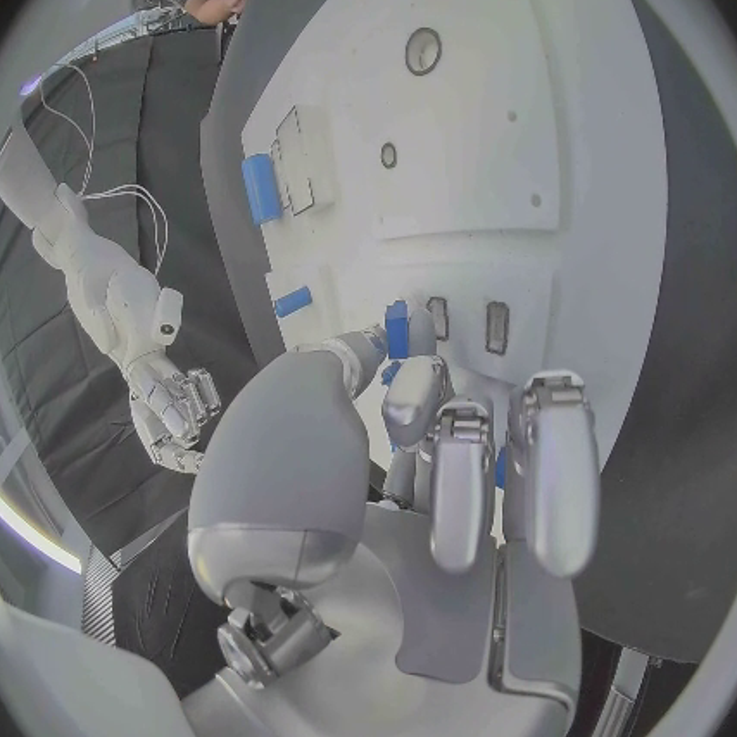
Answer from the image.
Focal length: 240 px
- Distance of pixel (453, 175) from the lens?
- The camera is 9.6 cm from pixel (453, 175).
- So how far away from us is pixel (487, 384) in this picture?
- 13.7 cm from the camera.
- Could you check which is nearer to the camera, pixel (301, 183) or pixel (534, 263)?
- The closer one is pixel (534, 263).
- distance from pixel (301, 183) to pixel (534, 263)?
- The distance is about 17.2 cm.
